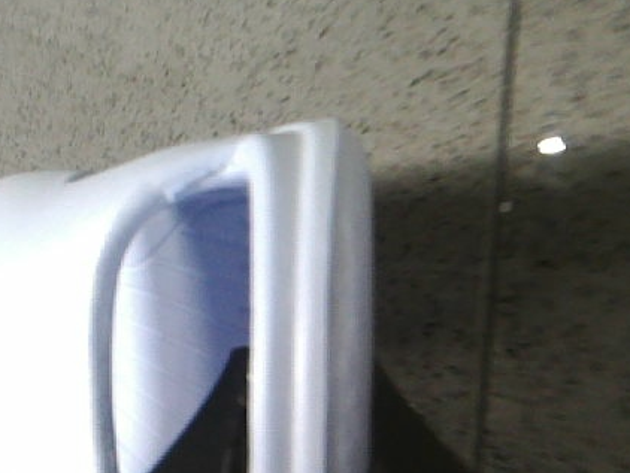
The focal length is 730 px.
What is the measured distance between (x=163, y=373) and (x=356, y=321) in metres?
0.101

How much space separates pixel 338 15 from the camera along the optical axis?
26.5 cm

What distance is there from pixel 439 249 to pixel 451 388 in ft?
0.128

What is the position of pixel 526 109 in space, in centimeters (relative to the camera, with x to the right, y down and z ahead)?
(5.9, -3.6, 20.7)

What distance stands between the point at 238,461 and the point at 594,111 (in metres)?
0.150

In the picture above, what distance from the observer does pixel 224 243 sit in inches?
6.77

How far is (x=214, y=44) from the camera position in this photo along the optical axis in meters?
0.312

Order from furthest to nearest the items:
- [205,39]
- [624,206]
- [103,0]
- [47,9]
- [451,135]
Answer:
1. [47,9]
2. [103,0]
3. [205,39]
4. [451,135]
5. [624,206]

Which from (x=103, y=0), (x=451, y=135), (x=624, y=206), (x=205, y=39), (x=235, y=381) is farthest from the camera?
(x=103, y=0)

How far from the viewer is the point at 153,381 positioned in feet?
0.598

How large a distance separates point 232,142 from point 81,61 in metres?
0.289

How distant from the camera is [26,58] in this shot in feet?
1.429

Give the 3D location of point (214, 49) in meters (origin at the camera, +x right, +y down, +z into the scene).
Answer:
(-0.043, -0.080, 0.311)

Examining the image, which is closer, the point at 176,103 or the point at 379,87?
the point at 379,87

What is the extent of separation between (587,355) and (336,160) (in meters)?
0.110

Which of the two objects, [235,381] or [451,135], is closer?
[235,381]

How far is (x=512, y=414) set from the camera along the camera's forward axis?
19.1 centimetres

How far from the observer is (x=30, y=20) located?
1.463ft

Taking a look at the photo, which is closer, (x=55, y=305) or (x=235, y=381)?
(x=235, y=381)

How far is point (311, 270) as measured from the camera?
9.0 cm

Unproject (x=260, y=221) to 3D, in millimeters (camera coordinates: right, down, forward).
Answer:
(-7, -2, 96)

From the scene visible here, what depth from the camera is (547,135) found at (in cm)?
20.1
